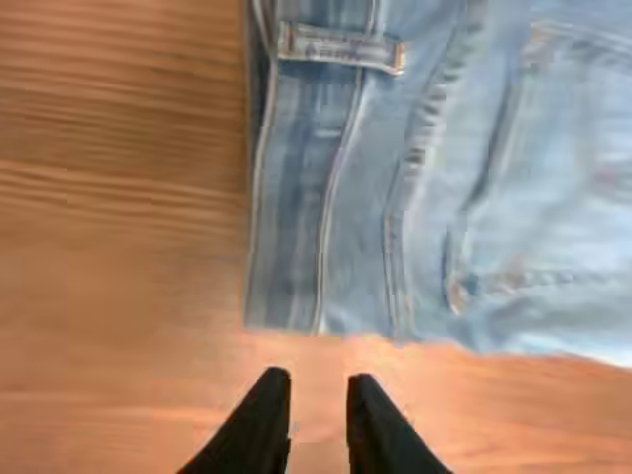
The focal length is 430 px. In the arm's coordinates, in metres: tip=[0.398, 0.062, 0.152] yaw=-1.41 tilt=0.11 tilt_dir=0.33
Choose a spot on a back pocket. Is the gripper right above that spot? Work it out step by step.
Back pocket: pixel (614, 152)
Where the gripper would land: (325, 226)
Error right in the image ≈ 0.151 m
Error up in the image ≈ 0.033 m
Image right, in the arm's axes = (cos(yaw), sin(yaw)) = (cos(-1.41), sin(-1.41)) = (0.160, -0.987)
Image up, in the arm's axes = (-sin(yaw), cos(yaw)) = (0.987, 0.160)
Move = error right × image right + error up × image up = 0.151 × (0.160, -0.987) + 0.033 × (0.987, 0.160) = (0.057, -0.144) m
Target = tip + move = (0.398, 0.062) + (0.057, -0.144) = (0.455, -0.082) m
Distance to move = √(0.057² + (-0.144)²) = 0.155 m
Lined up (within 0.02 m)? 0.155 ≥ 0.02, so no
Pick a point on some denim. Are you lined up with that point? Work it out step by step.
Denim: pixel (497, 137)
Where the gripper would land: (325, 226)
Error right in the image ≈ 0.086 m
Error up in the image ≈ 0.040 m
Image right, in the arm's axes = (cos(yaw), sin(yaw)) = (cos(-1.41), sin(-1.41)) = (0.160, -0.987)
Image up, in the arm's axes = (-sin(yaw), cos(yaw)) = (0.987, 0.160)
Move = error right × image right + error up × image up = 0.086 × (0.160, -0.987) + 0.040 × (0.987, 0.160) = (0.053, -0.078) m
Target = tip + move = (0.398, 0.062) + (0.053, -0.078) = (0.451, -0.016) m
Distance to move = √(0.053² + (-0.078)²) = 0.094 m
Lined up (within 0.02 m)? 0.094 ≥ 0.02, so no
